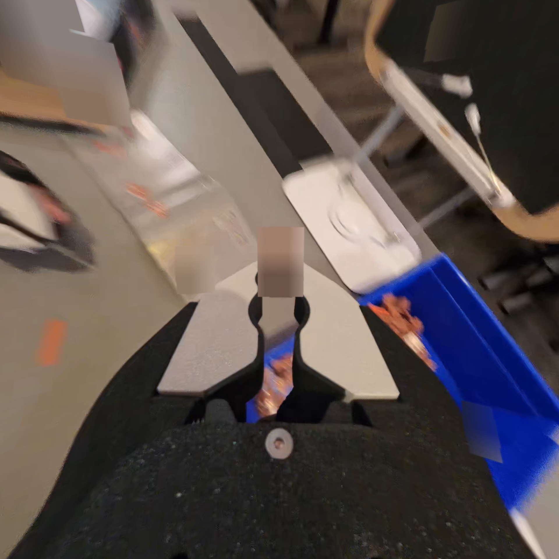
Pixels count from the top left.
depth to pixel (422, 90): 0.274 m
the bin seen at (472, 339) vs pixel (267, 185) nearer camera: the bin seen at (472, 339)
viewer distance to the flat brown plate seen at (51, 341): 0.264 m
depth reading for pixel (241, 196): 0.380 m
